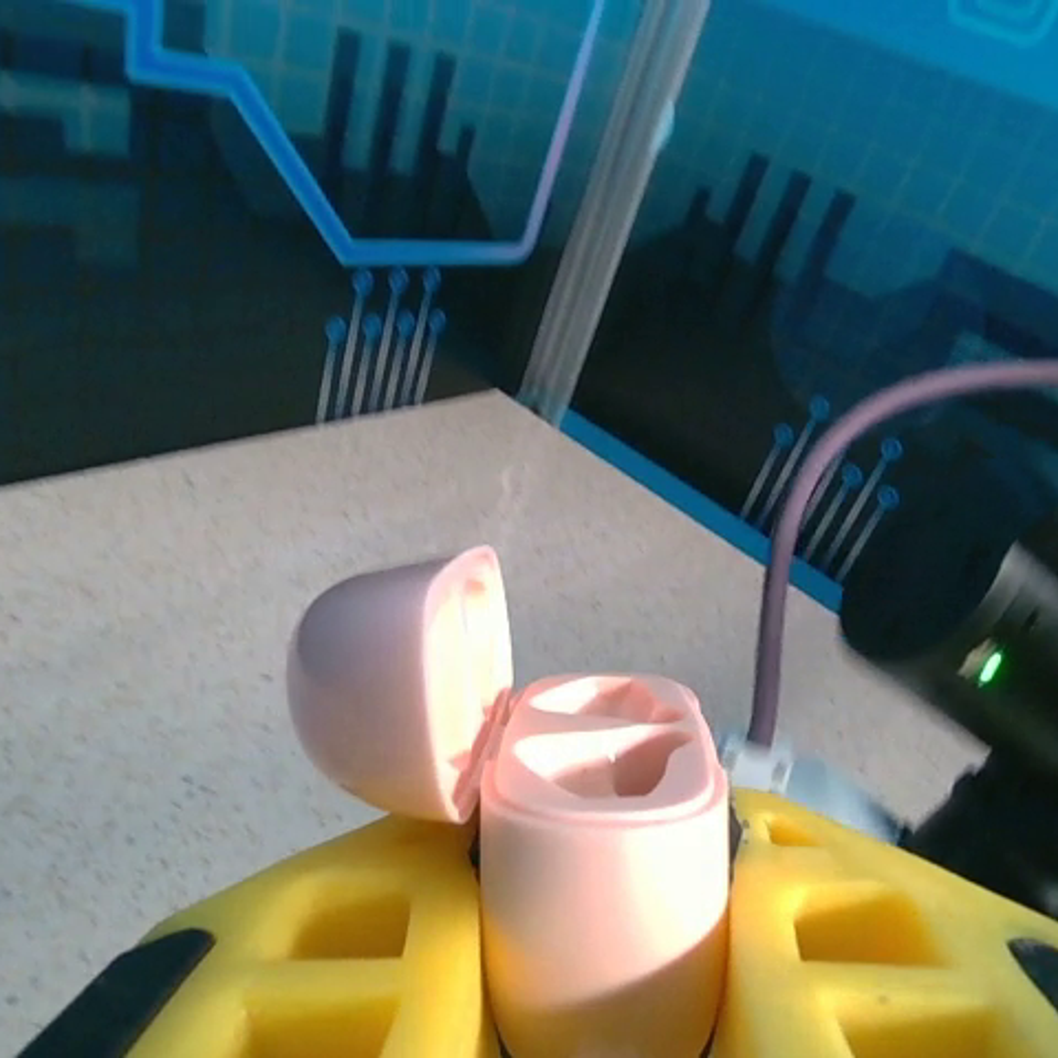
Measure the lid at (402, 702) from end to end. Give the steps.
True span ≈ 2.1 cm
Edges: (389, 569), (414, 817)
Apparent span = √((414 − 389)² + (817 − 569)²) = 249 px
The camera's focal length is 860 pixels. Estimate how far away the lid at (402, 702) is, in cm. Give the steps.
Depth = focal length × true span ÷ apparent span = 860 × 2.1 ÷ 249 = 7.3 cm
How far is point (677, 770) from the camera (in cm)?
7.3
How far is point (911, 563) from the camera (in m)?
0.228
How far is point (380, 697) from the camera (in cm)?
6.8
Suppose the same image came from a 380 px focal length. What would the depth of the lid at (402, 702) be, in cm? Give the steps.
Depth = focal length × true span ÷ apparent span = 380 × 2.1 ÷ 249 = 3.2 cm
